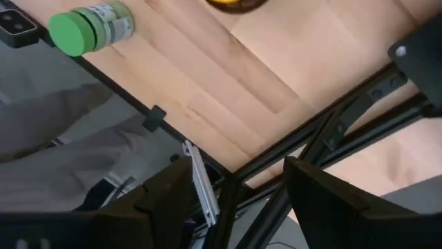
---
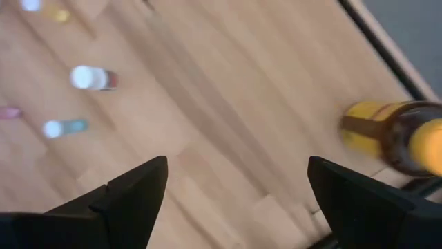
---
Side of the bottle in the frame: right.
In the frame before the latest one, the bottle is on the left.
